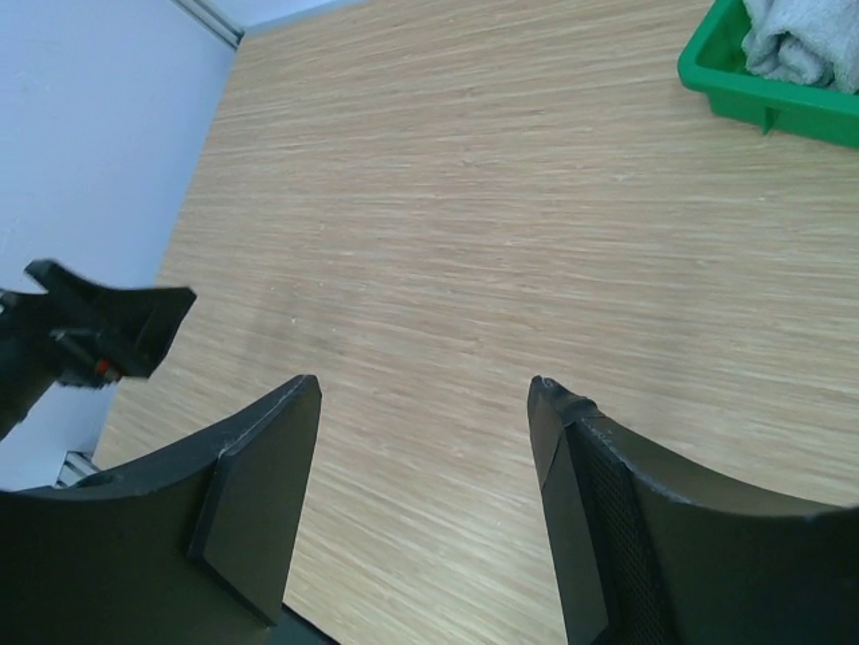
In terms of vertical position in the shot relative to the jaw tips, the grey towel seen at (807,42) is further up.
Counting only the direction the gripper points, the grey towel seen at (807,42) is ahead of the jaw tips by 248 mm.
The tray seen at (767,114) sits 336 mm from the gripper's fingertips.
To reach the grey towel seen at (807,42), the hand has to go right.
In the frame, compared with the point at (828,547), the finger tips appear higher.
